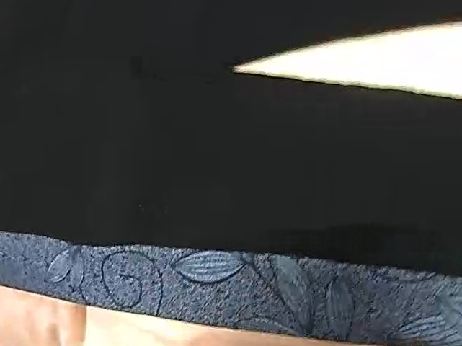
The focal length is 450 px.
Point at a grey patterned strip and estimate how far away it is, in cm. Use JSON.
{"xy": [309, 298], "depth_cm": 27.0}
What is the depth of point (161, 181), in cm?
30.6
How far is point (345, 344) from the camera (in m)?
0.267
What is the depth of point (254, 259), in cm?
28.1
